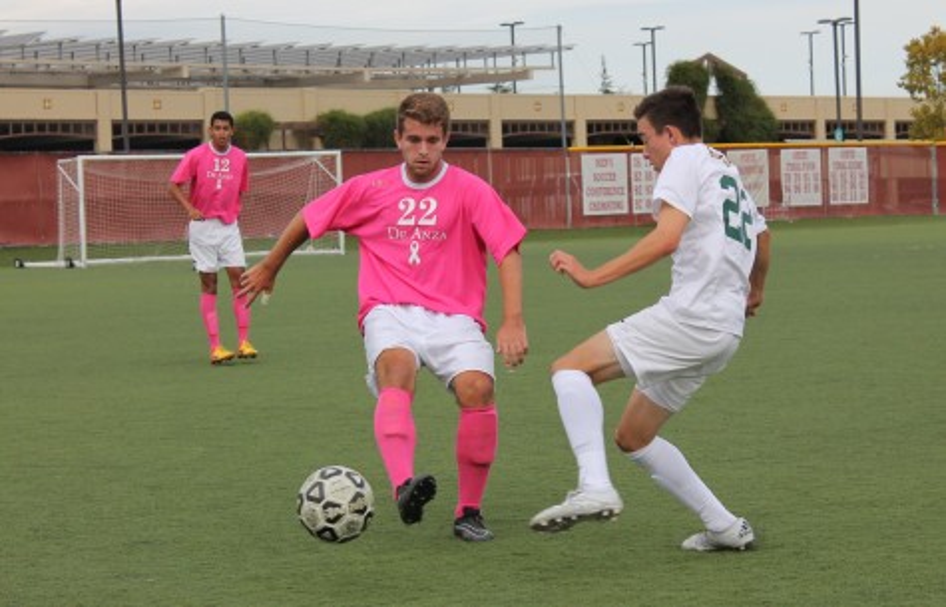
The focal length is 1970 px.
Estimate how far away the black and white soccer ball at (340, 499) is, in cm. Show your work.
Endpoints: (335, 465), (335, 543)
True span ≈ 27.3 cm
Span in the image = 543 − 465 = 78 px
Depth = focal length × true span ÷ span in the image = 1970 × 27.3 ÷ 78 = 689.5 cm
